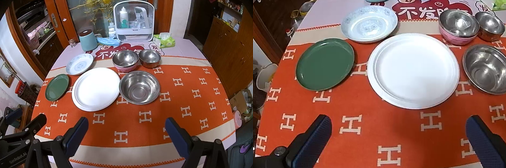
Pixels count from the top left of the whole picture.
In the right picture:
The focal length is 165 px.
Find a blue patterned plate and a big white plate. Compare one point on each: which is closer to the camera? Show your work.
Blue patterned plate: pixel (369, 24), depth: about 51.0 cm
Big white plate: pixel (413, 70), depth: about 40.7 cm
Compare the depths: 40.7 < 51.0
Answer: big white plate
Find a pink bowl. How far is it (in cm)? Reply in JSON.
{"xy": [458, 27], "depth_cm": 45.5}
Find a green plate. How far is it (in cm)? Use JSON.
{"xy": [325, 64], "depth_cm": 42.1}
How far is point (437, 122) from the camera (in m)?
0.333
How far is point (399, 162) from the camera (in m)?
0.287
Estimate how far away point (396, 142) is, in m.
0.310
